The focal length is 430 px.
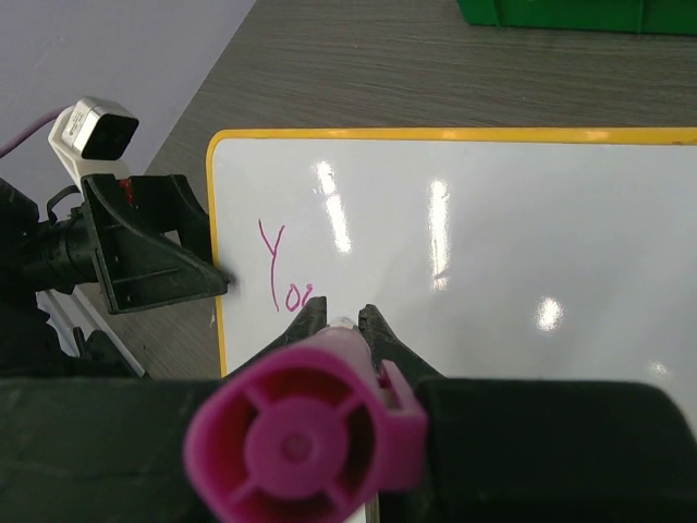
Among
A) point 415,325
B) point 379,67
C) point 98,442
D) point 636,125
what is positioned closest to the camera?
point 98,442

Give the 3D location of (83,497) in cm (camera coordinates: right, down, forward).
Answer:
(-1.8, 1.6, 2.9)

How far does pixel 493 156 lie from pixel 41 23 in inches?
26.05

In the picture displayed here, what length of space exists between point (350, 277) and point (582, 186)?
122 millimetres

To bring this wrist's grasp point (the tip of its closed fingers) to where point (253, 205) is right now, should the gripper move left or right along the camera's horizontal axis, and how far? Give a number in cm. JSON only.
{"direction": "left", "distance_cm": 5.9}

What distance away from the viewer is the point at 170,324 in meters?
0.516

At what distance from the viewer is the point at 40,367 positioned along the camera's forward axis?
1.266 ft

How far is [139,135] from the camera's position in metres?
0.686

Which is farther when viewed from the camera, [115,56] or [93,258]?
[115,56]

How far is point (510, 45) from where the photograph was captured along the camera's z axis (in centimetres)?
40.8

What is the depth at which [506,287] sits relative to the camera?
18.8cm

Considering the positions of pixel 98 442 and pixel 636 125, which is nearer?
pixel 98 442

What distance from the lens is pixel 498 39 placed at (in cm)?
41.7

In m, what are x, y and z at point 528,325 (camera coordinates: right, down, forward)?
(0.078, 0.028, 0.185)

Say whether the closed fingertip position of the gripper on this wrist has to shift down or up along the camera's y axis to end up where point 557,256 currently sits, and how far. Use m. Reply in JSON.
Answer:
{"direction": "up", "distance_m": 0.020}

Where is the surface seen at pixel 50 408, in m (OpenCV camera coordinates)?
(-0.023, 0.011, 0.033)

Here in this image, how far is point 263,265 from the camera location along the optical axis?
0.276 metres

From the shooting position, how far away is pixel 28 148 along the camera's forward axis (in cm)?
60.1

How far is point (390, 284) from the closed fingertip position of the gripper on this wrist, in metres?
0.078

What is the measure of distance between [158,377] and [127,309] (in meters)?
0.231

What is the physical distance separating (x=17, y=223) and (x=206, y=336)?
21.5 centimetres

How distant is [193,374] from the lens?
1.542ft

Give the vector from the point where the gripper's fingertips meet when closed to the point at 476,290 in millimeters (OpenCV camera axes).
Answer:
(61, -4, 47)

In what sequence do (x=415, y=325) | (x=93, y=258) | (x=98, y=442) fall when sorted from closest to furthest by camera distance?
(x=98, y=442) < (x=415, y=325) < (x=93, y=258)

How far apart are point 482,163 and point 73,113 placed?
11.29 inches

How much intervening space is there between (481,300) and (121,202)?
0.825 ft

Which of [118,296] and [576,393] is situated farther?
[118,296]
